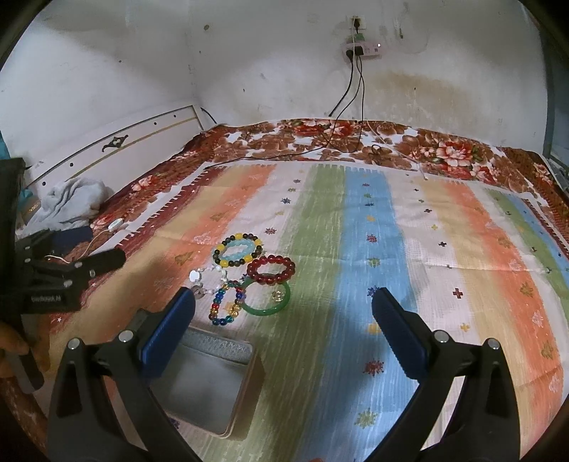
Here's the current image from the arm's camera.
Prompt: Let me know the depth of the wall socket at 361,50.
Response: About 637 mm.

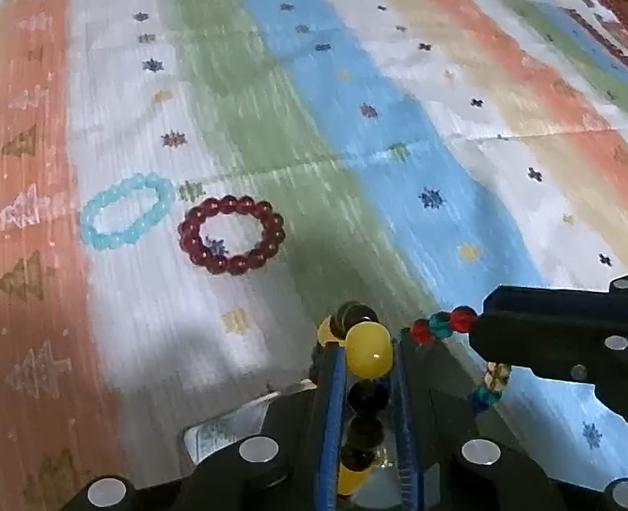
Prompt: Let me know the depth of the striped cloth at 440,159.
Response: About 442 mm.

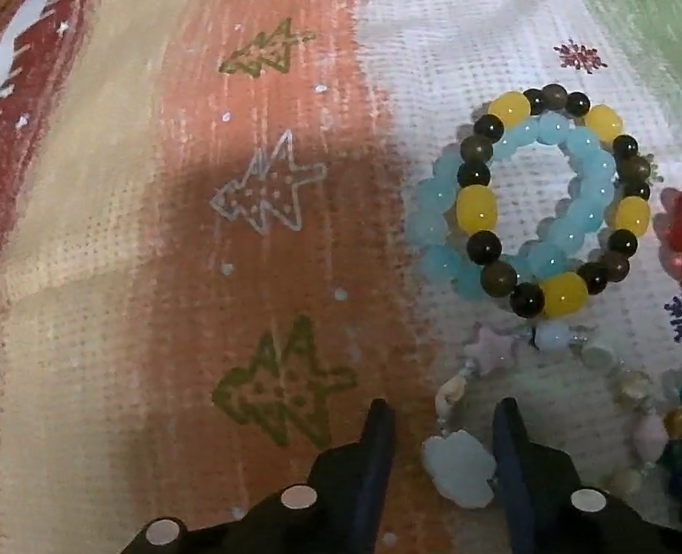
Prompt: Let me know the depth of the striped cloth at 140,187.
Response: About 165 mm.

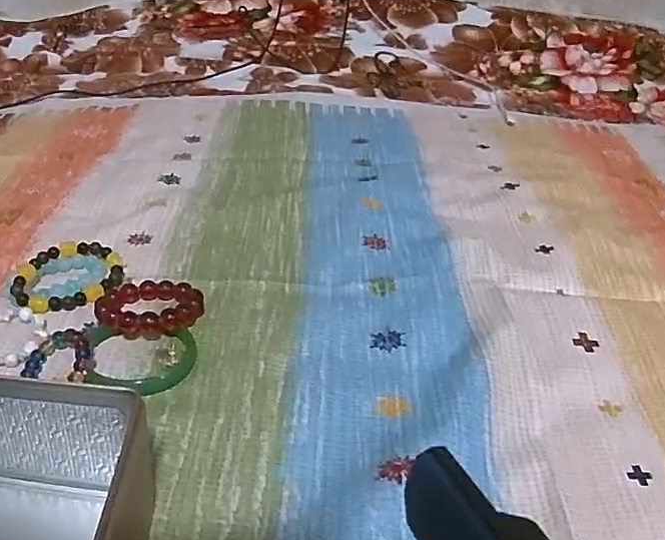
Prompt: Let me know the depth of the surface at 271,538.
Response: About 255 mm.

